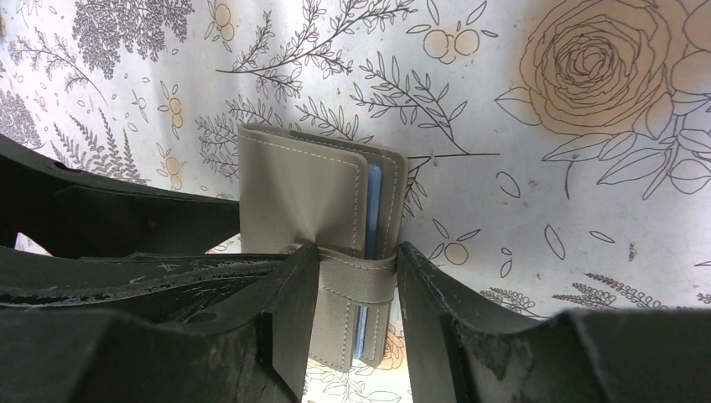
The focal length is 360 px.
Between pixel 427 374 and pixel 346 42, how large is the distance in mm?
120

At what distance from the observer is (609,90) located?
0.343 feet

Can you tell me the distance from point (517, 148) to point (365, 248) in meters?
0.067

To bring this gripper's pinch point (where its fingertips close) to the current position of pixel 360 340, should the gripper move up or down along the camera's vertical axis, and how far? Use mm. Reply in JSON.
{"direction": "down", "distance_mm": 42}

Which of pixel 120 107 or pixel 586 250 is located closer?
pixel 586 250

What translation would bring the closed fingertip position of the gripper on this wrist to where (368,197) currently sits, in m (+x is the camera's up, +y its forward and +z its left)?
(0.021, -0.012, -0.004)

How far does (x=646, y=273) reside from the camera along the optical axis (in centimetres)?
11.2

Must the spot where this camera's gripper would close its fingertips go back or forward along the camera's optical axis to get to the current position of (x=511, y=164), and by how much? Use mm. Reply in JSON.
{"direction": "back", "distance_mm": 26}

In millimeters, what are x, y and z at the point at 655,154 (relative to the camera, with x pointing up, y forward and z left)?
(15, 103, -85)

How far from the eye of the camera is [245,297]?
0.088 m

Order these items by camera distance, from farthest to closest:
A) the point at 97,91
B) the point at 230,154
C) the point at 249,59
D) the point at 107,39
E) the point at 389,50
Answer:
the point at 97,91 > the point at 107,39 > the point at 230,154 > the point at 249,59 > the point at 389,50

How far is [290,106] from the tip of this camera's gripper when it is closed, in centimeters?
7.1

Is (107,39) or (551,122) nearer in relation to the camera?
(551,122)

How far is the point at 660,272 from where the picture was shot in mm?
110

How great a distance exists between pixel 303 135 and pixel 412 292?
0.092m

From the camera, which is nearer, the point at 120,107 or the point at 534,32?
the point at 534,32

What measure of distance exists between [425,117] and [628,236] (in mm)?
76

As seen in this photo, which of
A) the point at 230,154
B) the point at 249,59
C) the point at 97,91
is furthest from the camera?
the point at 97,91

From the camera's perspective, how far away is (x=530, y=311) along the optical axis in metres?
0.133

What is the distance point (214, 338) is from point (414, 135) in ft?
0.359

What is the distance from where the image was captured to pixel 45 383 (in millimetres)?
30

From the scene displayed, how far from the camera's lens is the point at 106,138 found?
0.246m

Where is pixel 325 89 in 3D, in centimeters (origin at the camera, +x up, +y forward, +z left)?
(4.8, 15.1, 1.4)

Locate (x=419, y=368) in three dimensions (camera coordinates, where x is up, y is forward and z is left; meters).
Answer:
(-0.041, 0.091, -0.015)

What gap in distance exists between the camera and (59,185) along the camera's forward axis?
0.136 m

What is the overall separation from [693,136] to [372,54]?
102 millimetres

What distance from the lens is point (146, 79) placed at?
208 mm
